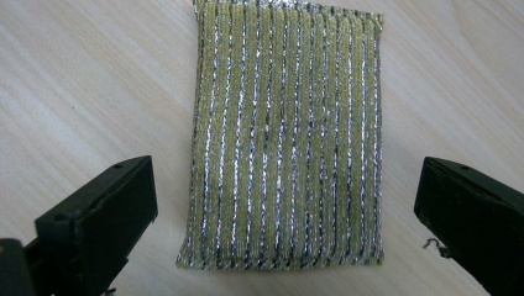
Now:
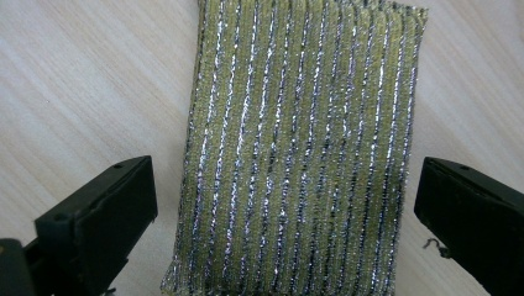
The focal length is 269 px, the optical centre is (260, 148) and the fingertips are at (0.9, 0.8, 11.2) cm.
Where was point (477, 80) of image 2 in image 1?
[432, 69]
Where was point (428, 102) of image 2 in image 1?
[392, 88]
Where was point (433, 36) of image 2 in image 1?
[390, 35]
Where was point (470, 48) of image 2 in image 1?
[422, 43]
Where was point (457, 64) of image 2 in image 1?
[414, 57]
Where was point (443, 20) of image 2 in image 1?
[397, 22]
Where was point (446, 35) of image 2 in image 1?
[402, 34]
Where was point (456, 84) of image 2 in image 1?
[415, 72]
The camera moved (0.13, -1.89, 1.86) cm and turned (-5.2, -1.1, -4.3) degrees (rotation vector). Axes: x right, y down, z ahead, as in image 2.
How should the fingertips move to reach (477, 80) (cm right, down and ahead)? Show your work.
Same point in image 1: (432, 69)
Lens distortion: small
With the camera's turn undone = (432, 69) rotated by (5.2, 1.1, 4.3) degrees = (451, 55)
Parallax in x = 451 - 477 = -26 px
Pixels from centre = 451 - 260 = 191 px
Depth = (focal length · move right - pixels from centre · move ahead) / parallax = (269 · 0.13 - 191 · 1.86) / (-26) = (34.97 - 355.26) / (-26) = -320.29 / (-26) = 12.3 cm
Right of the camera = (x - centre x) · depth / focal length = (477 - 260) · 12.3 / 269 = 9.9 cm
Down from the camera = (y - centre y) · depth / focal length = (80 - 148) · 12.3 / 269 = -3.1 cm
Offset = (right, down, depth) - fingertips = (9.9, -3.1, 12.3) - (0.9, 0.8, 11.2) = (9.0, -3.9, 1.1) cm
Would the fingertips close on that exact spot? no
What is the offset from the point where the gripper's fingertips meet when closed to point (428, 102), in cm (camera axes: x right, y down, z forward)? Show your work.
Same point in image 1: (392, 88)
Lens distortion: small
With the camera's turn undone = (392, 88) rotated by (5.2, 1.1, 4.3) degrees = (407, 72)
Parallax in y = 72 - 102 = -30 px
Pixels from centre = 72 - 148 = -76 px
Depth = (focal length · move down - pixels from centre · move ahead) / parallax = (269 · (-1.89) - (-76) · 1.86) / (-30) = (-508.41 - (-141.36)) / (-30) = -367.05 / (-30) = 12.2 cm
Right of the camera = (x - centre x) · depth / focal length = (428 - 260) · 12.2 / 269 = 7.6 cm
Down from the camera = (y - centre y) · depth / focal length = (102 - 148) · 12.2 / 269 = -2.1 cm
Offset = (right, down, depth) - fingertips = (7.6, -2.1, 12.2) - (0.9, 0.8, 11.2) = (6.7, -2.9, 1.0) cm
Would the fingertips close on that exact spot? no
